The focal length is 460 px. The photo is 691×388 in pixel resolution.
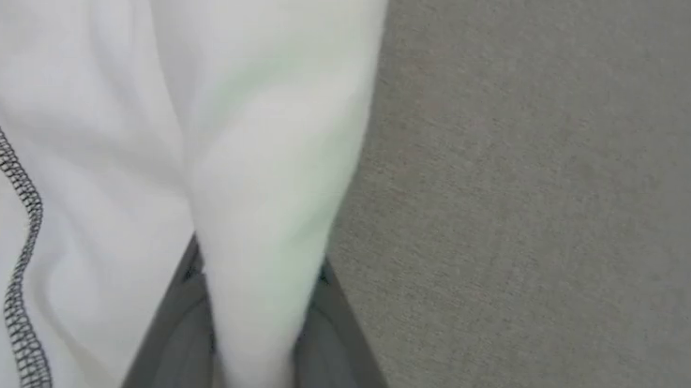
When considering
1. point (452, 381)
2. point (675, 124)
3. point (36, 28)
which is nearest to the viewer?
point (36, 28)

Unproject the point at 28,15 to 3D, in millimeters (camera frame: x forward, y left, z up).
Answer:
(128, 101, 57)

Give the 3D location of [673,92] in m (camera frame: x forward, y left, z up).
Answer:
(0.308, -0.194, 0.062)

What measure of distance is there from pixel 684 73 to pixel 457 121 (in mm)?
177

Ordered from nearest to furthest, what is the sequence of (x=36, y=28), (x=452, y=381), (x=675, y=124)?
(x=36, y=28), (x=452, y=381), (x=675, y=124)

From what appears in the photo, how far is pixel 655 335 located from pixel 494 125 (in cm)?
14.1

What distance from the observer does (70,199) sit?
0.139 metres

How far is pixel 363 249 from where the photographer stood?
0.705 ft

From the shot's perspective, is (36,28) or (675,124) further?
(675,124)

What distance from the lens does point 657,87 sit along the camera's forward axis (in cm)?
30.2

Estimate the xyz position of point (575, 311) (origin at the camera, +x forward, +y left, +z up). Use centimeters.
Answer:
(25.7, -11.1, -5.7)

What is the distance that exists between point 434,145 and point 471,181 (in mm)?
25

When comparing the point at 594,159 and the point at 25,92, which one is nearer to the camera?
the point at 25,92

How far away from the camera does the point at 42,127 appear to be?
0.431ft

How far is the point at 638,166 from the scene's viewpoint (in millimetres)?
286

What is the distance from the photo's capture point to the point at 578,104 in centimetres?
27.2

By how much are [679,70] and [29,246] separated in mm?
367

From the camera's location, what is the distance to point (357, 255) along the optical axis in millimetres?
214

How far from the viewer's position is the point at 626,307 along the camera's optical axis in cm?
27.0

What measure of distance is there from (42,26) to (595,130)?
27.2 cm

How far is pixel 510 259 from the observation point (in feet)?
0.801

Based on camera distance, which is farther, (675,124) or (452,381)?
(675,124)
